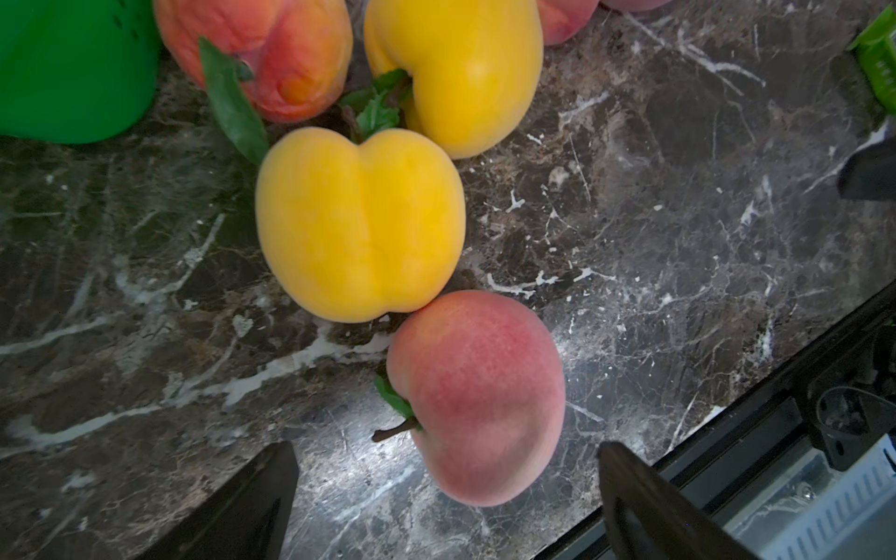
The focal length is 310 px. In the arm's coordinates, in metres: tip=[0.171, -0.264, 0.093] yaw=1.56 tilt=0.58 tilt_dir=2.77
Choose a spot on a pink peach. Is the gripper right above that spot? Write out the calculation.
Pink peach: at (477, 397)
Spot straight below the gripper: (434, 434)
Error right in the image: about 0.014 m
Error up in the image: about 0.013 m
Image right, in the arm's axes = (cos(yaw), sin(yaw)) = (cos(1.56), sin(1.56)) = (0.011, 1.000)
Image up, in the arm's axes = (-sin(yaw), cos(yaw)) = (-1.000, 0.011)
Move = error right * image right + error up * image up = 0.014 * (0.011, 1.000) + 0.013 * (-1.000, 0.011) = (-0.013, 0.014) m
New position = tip + move = (0.171, -0.264) + (-0.013, 0.014) = (0.158, -0.250) m
Length of the move = sqrt((-0.013)^2 + 0.014^2) = 0.019 m
Lined up (within 0.02 m)? 0.019 < 0.02, so yes
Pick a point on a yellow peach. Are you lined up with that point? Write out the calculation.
Yellow peach: at (358, 223)
Spot straight below the gripper: (434, 434)
Error right in the image: about -0.027 m
Error up in the image: about 0.069 m
Image right, in the arm's axes = (cos(yaw), sin(yaw)) = (cos(1.56), sin(1.56)) = (0.011, 1.000)
Image up, in the arm's axes = (-sin(yaw), cos(yaw)) = (-1.000, 0.011)
Move = error right * image right + error up * image up = -0.027 * (0.011, 1.000) + 0.069 * (-1.000, 0.011) = (-0.069, -0.026) m
New position = tip + move = (0.171, -0.264) + (-0.069, -0.026) = (0.102, -0.290) m
Length of the move = sqrt((-0.069)^2 + (-0.026)^2) = 0.074 m
Lined up (within 0.02 m)? 0.074 >= 0.02, so no
